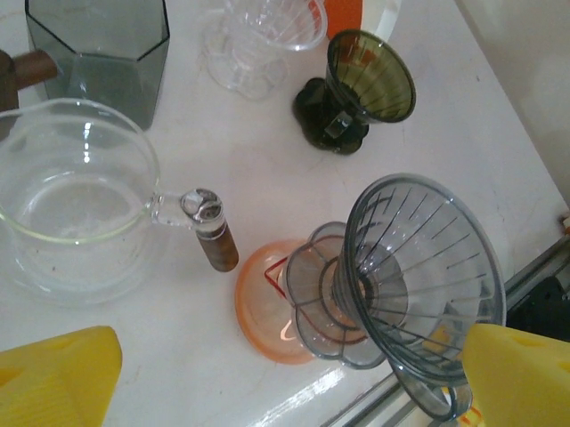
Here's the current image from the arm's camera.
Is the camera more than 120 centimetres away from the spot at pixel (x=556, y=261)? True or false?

False

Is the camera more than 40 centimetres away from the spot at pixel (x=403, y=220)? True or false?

False

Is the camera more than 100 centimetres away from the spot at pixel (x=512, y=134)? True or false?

False

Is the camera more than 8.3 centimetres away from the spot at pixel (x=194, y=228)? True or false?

True

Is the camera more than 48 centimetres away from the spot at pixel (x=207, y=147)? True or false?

False

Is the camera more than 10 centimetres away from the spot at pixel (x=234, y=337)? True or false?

True

